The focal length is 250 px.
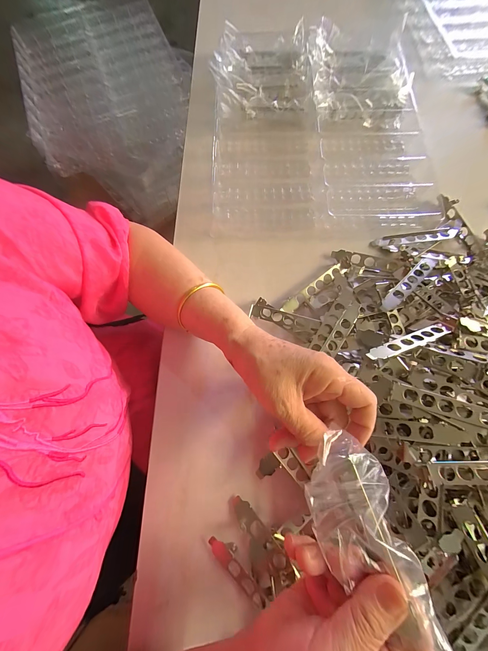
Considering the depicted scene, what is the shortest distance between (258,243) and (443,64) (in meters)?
0.517

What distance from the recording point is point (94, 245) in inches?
9.98

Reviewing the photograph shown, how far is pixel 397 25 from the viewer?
431mm

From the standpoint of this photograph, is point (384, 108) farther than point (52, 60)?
No

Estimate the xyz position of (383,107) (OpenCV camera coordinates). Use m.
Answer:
(0.236, -0.369, 0.417)

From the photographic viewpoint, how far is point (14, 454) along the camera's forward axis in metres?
0.155

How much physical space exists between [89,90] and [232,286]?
631 mm

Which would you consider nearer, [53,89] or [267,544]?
[267,544]

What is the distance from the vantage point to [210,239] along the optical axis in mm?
375

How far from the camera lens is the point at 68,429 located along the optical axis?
181 mm

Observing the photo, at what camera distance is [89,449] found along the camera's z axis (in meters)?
0.193

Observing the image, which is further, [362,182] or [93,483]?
[362,182]

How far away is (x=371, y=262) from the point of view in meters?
0.354

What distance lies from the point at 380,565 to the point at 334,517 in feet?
0.130

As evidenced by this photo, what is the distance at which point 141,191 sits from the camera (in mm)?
579

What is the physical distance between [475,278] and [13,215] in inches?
19.77

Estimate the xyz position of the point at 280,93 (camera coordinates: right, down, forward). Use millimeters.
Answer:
(63, -403, 428)

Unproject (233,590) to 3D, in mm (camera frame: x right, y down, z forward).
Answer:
(-11, 273, 254)

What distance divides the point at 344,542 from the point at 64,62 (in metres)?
1.004

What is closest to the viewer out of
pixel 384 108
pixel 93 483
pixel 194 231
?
pixel 93 483

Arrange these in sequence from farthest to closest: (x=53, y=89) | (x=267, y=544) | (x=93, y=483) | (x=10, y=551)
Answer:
(x=53, y=89) → (x=267, y=544) → (x=93, y=483) → (x=10, y=551)

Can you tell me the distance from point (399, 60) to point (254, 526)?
2.352 feet

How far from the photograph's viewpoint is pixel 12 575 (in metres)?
0.148
